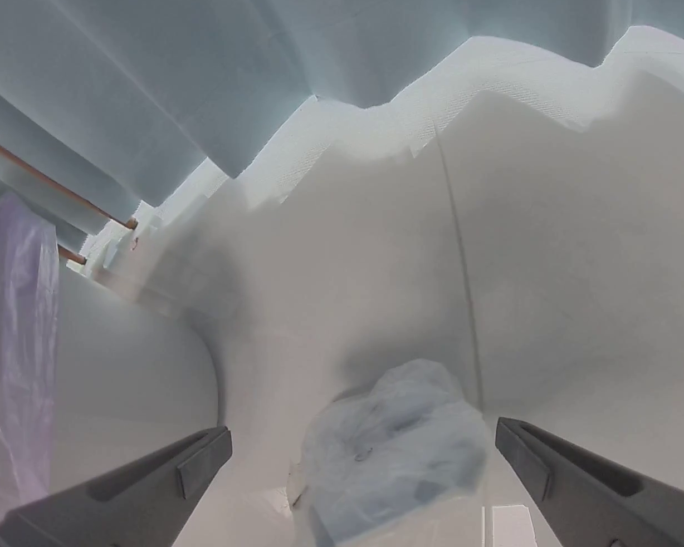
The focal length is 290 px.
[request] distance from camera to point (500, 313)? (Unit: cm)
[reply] 16.7
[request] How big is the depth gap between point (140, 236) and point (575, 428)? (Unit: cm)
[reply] 38.7
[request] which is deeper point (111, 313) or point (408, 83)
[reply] point (408, 83)
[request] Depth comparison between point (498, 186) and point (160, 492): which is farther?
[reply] point (498, 186)
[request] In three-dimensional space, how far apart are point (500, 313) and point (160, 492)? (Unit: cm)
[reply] 18.8
